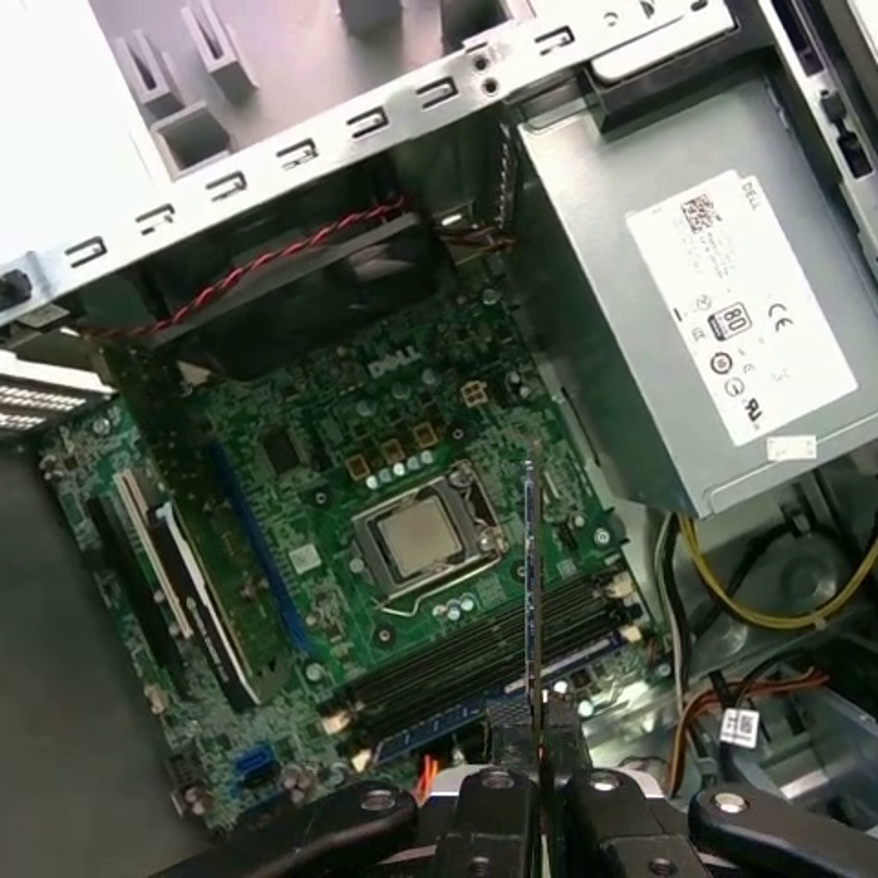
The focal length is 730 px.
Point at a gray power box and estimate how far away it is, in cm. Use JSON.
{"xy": [716, 324], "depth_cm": 22.2}
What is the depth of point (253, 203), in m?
0.21
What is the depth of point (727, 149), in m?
0.22
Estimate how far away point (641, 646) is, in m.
0.36
